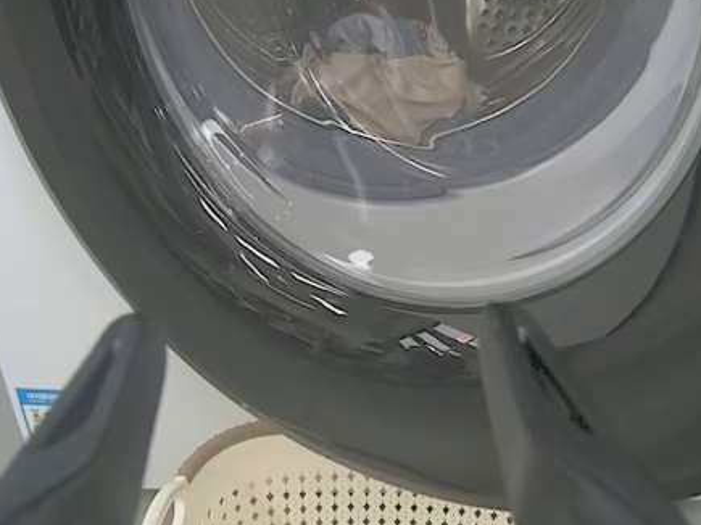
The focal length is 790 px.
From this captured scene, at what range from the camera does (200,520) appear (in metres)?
0.536

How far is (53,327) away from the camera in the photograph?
55.2cm

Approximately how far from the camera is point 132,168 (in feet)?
1.409

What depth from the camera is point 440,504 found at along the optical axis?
0.594 meters

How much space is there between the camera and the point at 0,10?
0.382 meters

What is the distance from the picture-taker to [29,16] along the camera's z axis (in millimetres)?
389

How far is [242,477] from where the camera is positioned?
1.855 ft

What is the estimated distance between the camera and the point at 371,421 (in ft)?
1.352
